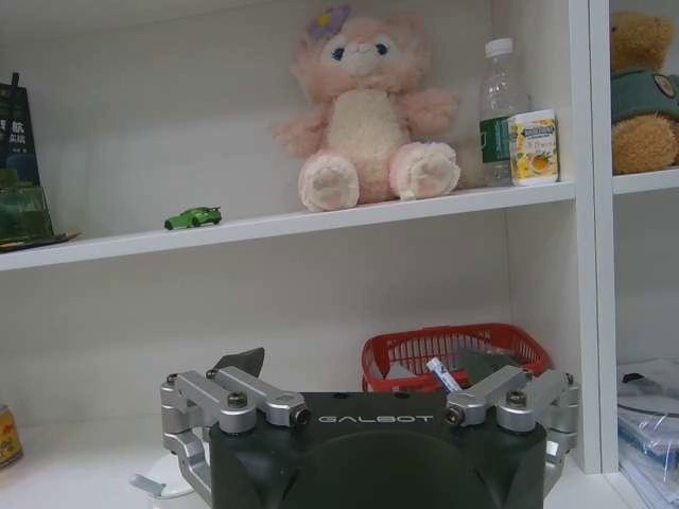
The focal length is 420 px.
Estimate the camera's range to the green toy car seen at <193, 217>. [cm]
Somewhere near 52.8 cm.
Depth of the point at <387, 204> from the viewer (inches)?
The depth is 18.2 in.
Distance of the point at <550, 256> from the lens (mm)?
I'd say 521 mm.
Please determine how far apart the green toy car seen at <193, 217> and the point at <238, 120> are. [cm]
I get 22.9 cm.
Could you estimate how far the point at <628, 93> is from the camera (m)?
The depth is 0.523 m.
